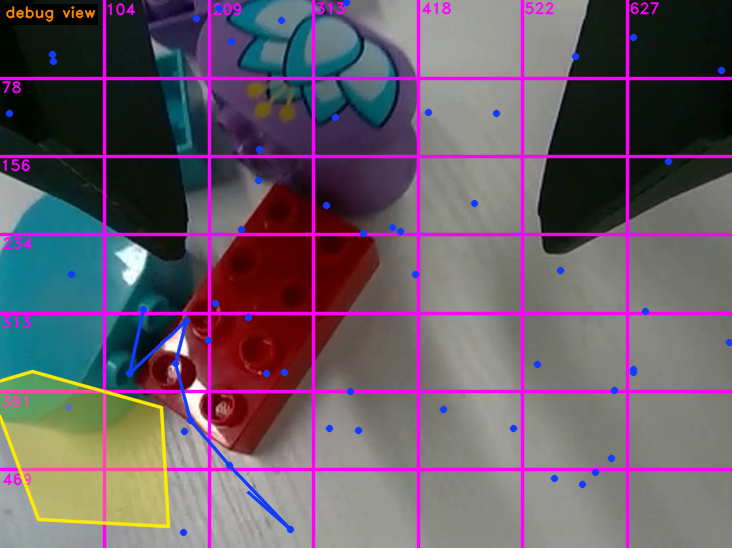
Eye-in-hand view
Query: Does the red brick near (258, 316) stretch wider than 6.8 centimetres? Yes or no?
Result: no
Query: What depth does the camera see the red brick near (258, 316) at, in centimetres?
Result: 16.6
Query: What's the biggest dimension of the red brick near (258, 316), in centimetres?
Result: 6.3
